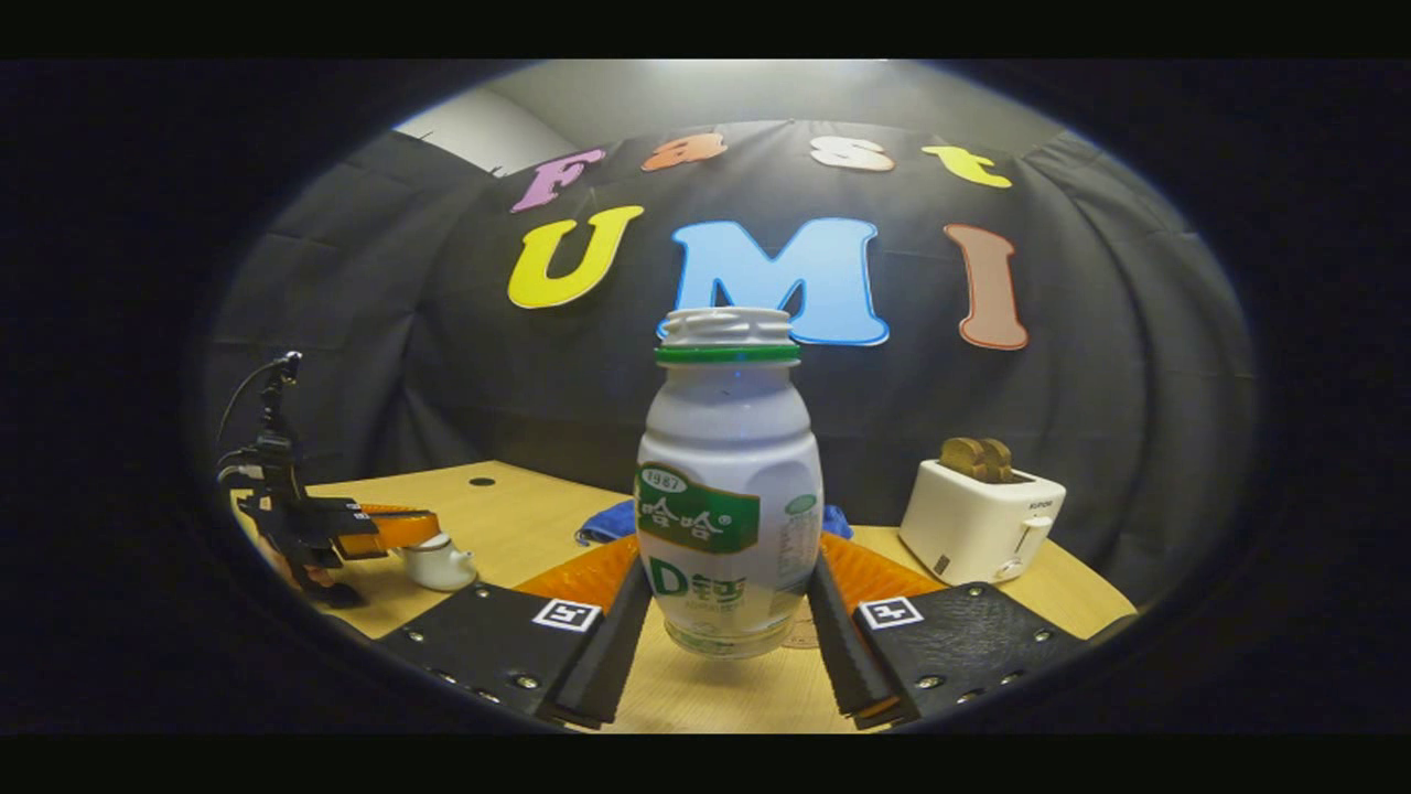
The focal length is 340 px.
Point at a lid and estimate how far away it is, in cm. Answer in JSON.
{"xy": [722, 334], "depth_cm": 8.1}
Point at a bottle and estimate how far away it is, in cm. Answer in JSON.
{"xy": [728, 483], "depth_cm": 8.1}
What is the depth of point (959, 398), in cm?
42.0
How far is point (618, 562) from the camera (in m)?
0.111
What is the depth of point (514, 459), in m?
0.677
